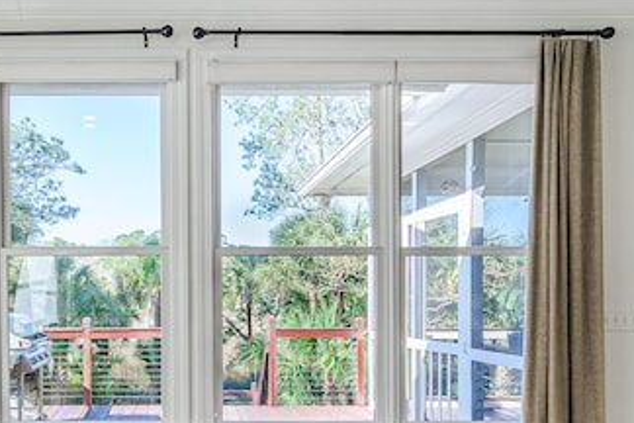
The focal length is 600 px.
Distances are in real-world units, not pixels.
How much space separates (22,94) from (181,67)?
2.74ft

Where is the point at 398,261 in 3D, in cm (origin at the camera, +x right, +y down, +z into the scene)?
(39, 27, 319)

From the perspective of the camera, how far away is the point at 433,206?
3315mm

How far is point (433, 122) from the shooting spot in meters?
3.38

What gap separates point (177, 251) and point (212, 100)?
784 mm

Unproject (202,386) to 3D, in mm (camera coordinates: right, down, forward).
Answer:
(-578, 887, 2922)

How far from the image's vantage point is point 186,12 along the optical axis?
3085 mm

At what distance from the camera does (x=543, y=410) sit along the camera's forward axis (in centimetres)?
304

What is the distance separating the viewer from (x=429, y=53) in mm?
3297

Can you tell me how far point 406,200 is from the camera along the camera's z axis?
328 centimetres

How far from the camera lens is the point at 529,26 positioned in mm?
3402

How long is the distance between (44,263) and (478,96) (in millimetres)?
2413

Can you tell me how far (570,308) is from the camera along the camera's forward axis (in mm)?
3124

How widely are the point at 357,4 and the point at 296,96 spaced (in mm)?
524

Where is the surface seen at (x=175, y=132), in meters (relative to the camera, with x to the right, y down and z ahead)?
(-0.73, -0.40, 3.04)

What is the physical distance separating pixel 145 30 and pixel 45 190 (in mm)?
952

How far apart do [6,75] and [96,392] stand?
1.67m

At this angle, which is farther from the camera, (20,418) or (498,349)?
(498,349)

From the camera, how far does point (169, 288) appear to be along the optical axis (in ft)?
9.80

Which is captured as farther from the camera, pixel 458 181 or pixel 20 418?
pixel 458 181
